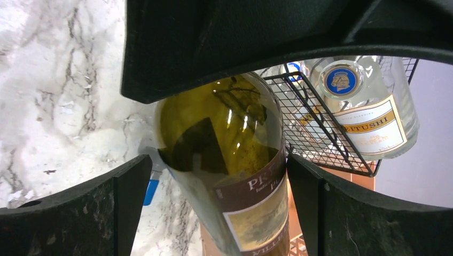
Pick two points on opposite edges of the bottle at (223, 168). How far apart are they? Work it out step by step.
Physical span ≈ 6.3 cm
Edge pixels: (171, 174), (285, 162)
Span in pixels = sqrt((285 - 171)^2 + (174 - 162)^2) = 115 px
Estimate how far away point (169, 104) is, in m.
0.112
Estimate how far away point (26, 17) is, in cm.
21.2
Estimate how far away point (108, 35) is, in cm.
25.0
